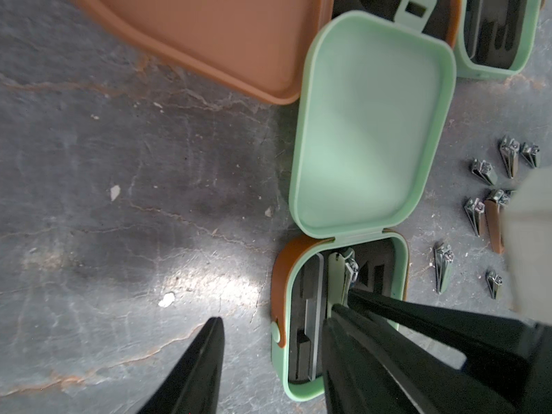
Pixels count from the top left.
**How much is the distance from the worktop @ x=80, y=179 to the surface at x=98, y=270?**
4.0 centimetres

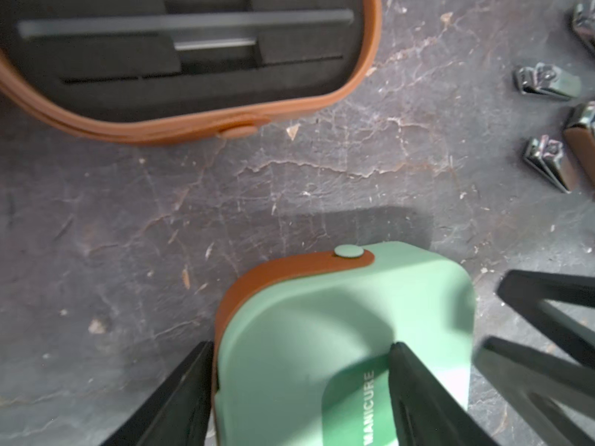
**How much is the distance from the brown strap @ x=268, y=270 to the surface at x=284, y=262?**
0.7 centimetres

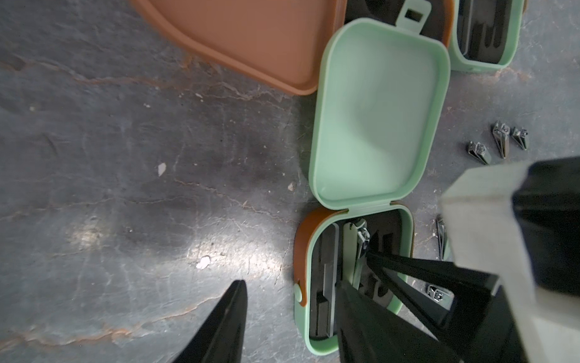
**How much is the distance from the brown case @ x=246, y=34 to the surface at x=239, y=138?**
5.2 centimetres

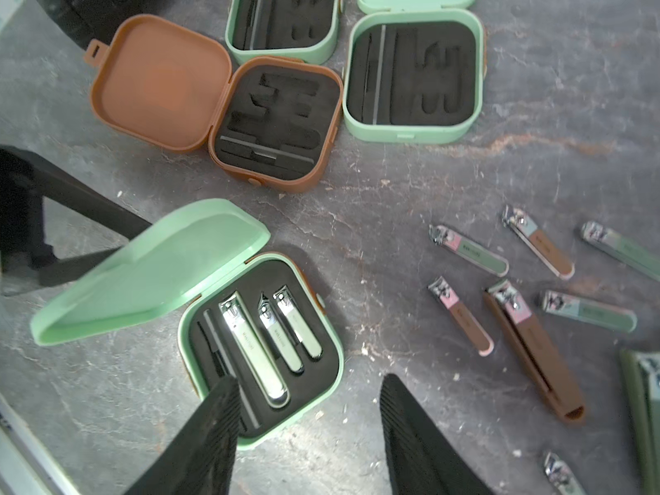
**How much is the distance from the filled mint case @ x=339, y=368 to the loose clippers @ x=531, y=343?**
12.9 centimetres

